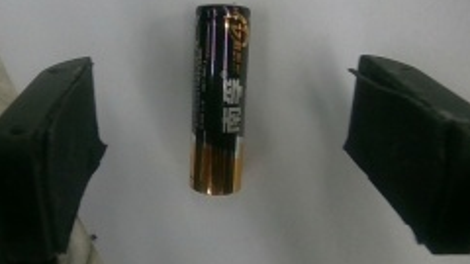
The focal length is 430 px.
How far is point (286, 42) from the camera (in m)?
0.118
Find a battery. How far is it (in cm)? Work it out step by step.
Location: (220, 42)
Edge pixels: (214, 194), (224, 5)
Size in the image = sqrt((224 - 214)^2 + (194 - 5)^2) = 189 px
True size: about 4.9 cm
Depth = focal length * true size / size in the image = 430 * 4.9 / 189 = 11.1 cm
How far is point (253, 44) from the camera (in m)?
0.119
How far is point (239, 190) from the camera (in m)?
0.125
